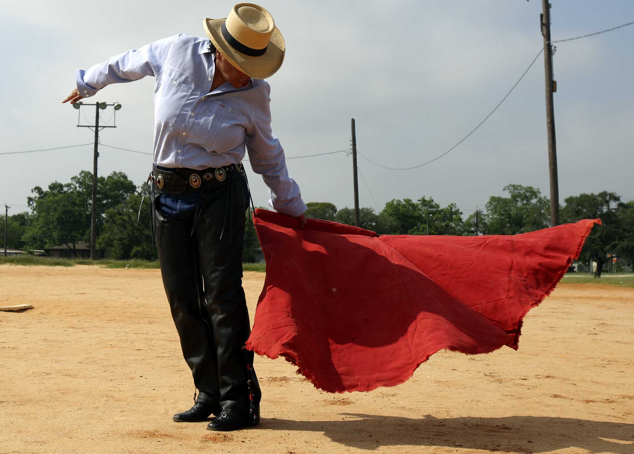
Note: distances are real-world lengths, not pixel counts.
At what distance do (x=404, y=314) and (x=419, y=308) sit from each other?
87 millimetres

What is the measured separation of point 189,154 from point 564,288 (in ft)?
52.3

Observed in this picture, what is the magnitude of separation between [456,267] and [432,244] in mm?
264

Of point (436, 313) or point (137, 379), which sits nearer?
point (436, 313)

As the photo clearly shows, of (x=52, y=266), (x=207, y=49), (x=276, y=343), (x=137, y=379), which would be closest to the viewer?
(x=276, y=343)

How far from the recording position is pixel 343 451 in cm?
279

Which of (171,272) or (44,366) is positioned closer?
(171,272)

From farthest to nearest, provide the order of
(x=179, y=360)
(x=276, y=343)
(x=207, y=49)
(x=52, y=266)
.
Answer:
(x=52, y=266)
(x=179, y=360)
(x=207, y=49)
(x=276, y=343)

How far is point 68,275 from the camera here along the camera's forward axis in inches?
719

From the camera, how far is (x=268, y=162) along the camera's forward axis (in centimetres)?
350

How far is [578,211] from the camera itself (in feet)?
154

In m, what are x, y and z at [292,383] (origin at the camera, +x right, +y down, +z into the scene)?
(-0.19, 1.20, 4.69)

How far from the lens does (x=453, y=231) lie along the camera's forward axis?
73.1 meters

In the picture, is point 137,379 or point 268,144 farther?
point 137,379

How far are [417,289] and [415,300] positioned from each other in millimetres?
97

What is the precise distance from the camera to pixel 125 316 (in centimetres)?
852

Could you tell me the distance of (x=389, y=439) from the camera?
3.06 m

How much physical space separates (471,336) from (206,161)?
1.61 metres

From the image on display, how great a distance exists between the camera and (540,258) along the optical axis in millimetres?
3430

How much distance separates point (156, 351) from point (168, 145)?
121 inches

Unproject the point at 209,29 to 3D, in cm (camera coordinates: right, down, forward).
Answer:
(-56, -103, 319)

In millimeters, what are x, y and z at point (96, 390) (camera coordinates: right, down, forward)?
(-1450, 1075, 4023)

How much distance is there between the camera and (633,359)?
6.12 meters
